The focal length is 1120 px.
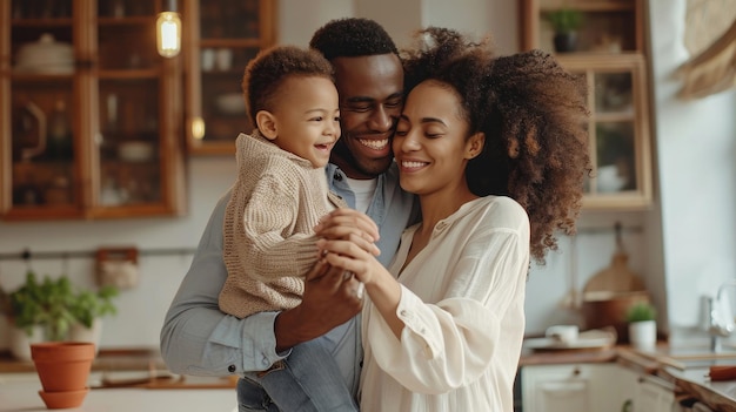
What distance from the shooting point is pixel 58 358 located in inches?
120

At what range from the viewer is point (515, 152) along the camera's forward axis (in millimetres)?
2137

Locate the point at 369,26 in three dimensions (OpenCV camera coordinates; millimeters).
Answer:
(4, -376, 2336)

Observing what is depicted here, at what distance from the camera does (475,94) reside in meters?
2.19

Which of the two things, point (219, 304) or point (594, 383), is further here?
point (594, 383)

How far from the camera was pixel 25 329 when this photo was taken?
524cm

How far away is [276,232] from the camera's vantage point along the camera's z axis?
74.2 inches

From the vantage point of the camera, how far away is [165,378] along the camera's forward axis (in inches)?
144

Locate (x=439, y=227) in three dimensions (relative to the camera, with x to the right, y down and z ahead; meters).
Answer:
(0.14, 0.04, 2.13)

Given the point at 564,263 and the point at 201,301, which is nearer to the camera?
the point at 201,301

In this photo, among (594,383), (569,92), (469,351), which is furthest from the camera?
(594,383)

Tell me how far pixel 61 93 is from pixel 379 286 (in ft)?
13.2

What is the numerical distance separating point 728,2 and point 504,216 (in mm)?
2911

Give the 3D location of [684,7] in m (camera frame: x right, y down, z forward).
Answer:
(1.45, -0.91, 5.11)

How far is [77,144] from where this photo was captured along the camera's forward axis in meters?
5.38

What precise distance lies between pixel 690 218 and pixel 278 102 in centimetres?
342

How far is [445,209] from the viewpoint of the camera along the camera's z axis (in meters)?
2.21

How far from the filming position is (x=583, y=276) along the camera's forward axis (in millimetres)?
5414

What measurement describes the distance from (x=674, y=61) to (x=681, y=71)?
112 millimetres

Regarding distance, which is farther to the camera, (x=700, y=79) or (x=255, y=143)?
(x=700, y=79)

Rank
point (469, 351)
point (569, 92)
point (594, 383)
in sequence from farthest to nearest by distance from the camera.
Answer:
point (594, 383)
point (569, 92)
point (469, 351)

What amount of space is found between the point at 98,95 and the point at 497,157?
3596mm

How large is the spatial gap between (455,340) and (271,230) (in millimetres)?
362
